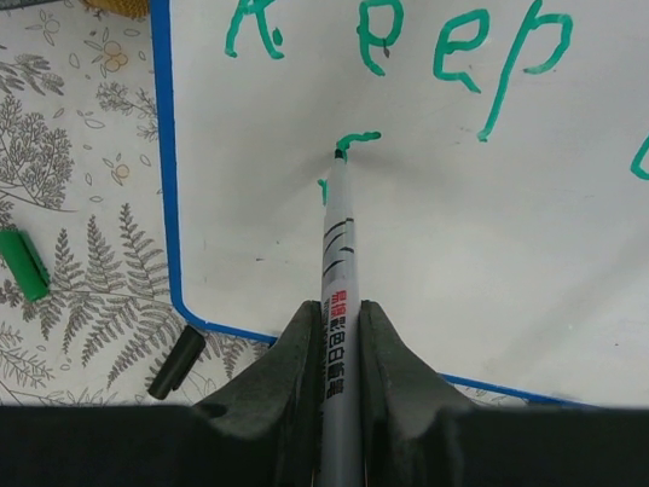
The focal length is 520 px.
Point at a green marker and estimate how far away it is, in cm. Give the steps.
Position in the image: (16, 249)
Edges: (5, 230), (43, 296)
Span in pixels = √((43 - 5)² + (296 - 230)²) = 76 px
Actual span ≈ 4.1 cm
Distance = focal length × actual span / span in pixels = 520 × 4.1 / 76 = 28.1 cm
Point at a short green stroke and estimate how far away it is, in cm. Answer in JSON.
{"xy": [254, 1], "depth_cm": 15.5}
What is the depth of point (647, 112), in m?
0.161
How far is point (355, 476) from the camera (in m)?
0.092
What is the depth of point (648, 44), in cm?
14.7
